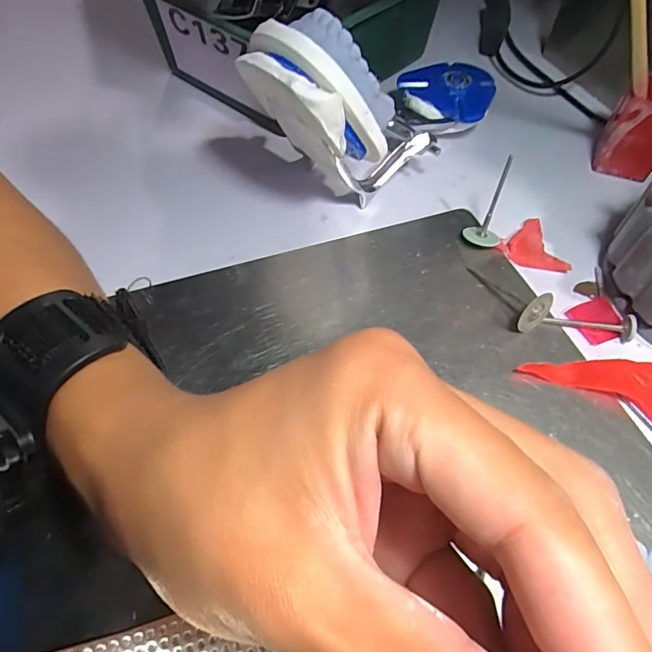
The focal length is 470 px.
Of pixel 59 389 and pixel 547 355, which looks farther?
pixel 547 355

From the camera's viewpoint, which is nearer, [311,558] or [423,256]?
[311,558]

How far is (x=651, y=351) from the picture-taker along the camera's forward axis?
0.737 feet

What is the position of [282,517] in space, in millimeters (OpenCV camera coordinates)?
(-10, 42, 102)

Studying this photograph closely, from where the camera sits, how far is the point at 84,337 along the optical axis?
0.493 ft

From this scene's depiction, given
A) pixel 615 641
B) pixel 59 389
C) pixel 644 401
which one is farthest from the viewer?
pixel 644 401

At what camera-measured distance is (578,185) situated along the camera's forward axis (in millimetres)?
295

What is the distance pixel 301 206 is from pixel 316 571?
21.8 cm

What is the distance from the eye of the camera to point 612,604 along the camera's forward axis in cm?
7.6

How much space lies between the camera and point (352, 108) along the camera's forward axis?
0.199 metres

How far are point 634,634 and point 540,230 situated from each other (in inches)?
8.95

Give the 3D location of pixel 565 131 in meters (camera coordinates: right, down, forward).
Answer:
(0.165, -0.133, 0.323)

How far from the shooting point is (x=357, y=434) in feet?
0.331

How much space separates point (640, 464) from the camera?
19.1cm

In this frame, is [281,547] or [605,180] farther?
[605,180]

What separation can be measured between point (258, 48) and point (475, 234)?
0.143m

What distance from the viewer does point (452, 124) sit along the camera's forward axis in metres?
0.298

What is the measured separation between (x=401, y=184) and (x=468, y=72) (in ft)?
0.313

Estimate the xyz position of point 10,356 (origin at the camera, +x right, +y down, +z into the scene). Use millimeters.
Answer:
(-100, 10, 149)

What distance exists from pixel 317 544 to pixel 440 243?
196 mm

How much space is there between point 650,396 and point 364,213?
0.557 ft

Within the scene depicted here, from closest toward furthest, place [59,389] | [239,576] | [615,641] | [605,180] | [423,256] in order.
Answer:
1. [615,641]
2. [239,576]
3. [59,389]
4. [423,256]
5. [605,180]

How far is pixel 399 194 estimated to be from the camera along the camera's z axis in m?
0.288
